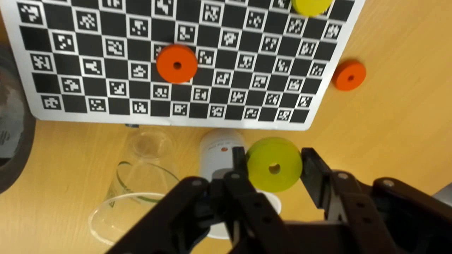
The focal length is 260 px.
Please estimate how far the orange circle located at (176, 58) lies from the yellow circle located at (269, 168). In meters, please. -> Somewhere around 0.131 meters.
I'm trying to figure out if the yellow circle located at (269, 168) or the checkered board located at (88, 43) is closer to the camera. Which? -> Looks like the yellow circle.
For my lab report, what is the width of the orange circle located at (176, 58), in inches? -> Looks like 1.4 inches.
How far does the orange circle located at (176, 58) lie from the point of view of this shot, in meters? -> The orange circle located at (176, 58) sits about 0.229 meters away.
